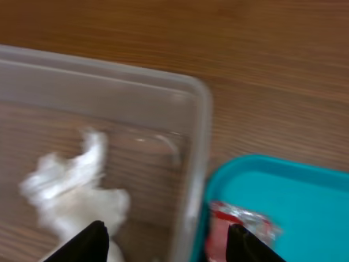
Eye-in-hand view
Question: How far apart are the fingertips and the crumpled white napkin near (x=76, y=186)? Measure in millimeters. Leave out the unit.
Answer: 189

